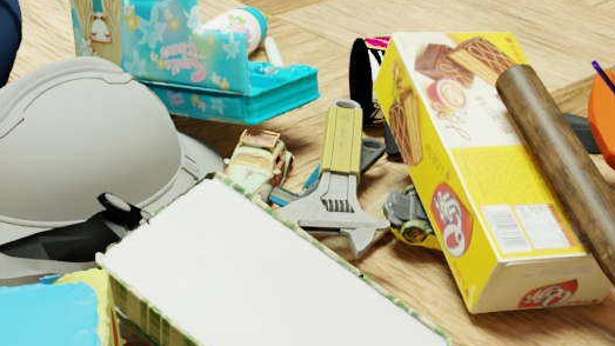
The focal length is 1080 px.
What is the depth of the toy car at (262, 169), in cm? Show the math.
Edges: (278, 132), (246, 193)
Real size across the view ≈ 5.6 cm
Apparent size = √((278 - 246)² + (193 - 132)²) = 69 px
Distance from the camera = focal length · real size / apparent size = 1080 · 5.6 / 69 = 87.7 cm
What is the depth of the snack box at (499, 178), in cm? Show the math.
Edges: (432, 33), (536, 309)
Real size across the view ≈ 22.0 cm
Apparent size = √((536 - 432)² + (309 - 33)²) = 295 px
Distance from the camera = focal length · real size / apparent size = 1080 · 22.0 / 295 = 80.5 cm
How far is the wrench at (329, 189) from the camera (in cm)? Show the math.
Edges: (359, 105), (298, 226)
Real size across the view ≈ 10.5 cm
Apparent size = √((359 - 298)² + (226 - 105)²) = 136 px
Distance from the camera = focal length · real size / apparent size = 1080 · 10.5 / 136 = 83.4 cm
